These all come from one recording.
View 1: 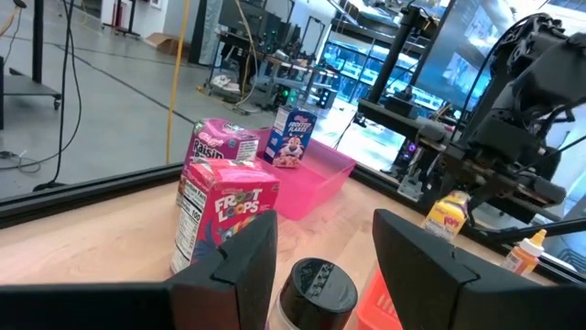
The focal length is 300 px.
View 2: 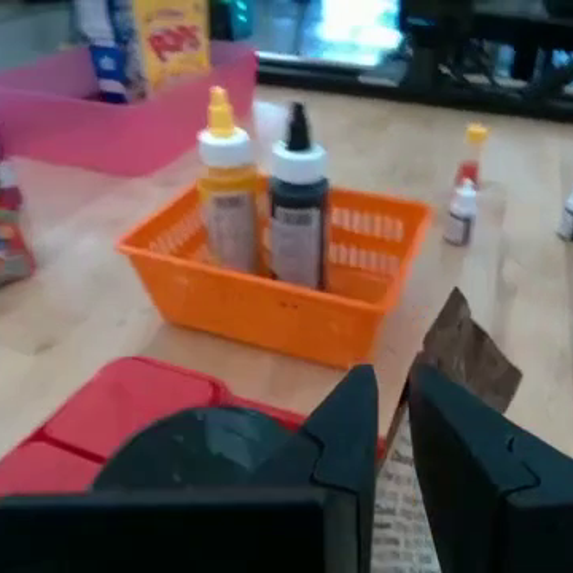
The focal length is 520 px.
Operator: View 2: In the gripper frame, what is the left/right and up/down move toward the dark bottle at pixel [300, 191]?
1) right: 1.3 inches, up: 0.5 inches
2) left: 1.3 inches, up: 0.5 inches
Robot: 2
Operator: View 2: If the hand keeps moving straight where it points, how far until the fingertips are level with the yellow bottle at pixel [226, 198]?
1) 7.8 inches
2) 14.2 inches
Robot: 1
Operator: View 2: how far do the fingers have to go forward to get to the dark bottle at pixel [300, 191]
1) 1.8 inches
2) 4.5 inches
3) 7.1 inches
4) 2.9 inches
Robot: 3
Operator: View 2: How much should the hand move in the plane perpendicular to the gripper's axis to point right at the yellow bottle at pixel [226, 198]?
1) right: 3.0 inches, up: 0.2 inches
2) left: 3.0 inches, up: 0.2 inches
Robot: 2
